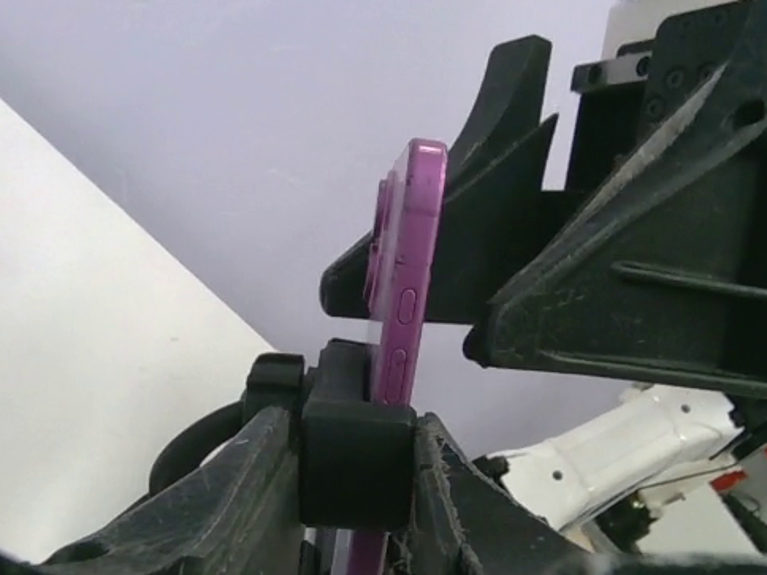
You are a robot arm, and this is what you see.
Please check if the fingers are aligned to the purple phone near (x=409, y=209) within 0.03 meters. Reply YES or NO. NO
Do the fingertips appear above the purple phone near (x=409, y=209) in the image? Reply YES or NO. NO
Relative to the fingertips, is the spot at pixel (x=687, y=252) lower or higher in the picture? higher
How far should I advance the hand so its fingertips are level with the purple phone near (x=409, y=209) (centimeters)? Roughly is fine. 2
